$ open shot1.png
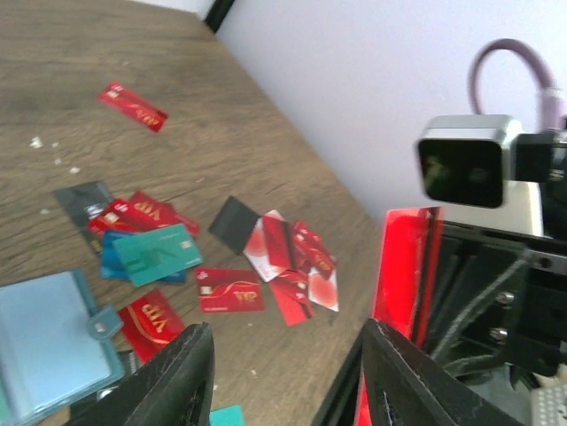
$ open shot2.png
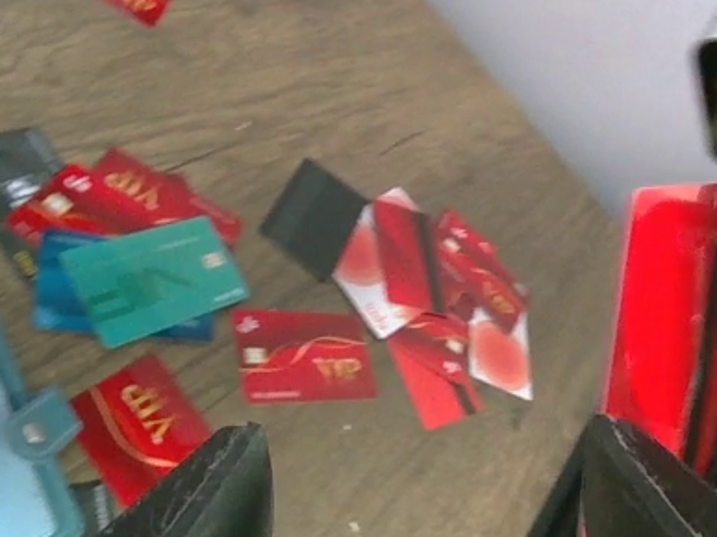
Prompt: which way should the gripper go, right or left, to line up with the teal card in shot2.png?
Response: Left.

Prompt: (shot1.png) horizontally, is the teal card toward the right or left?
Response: Left.

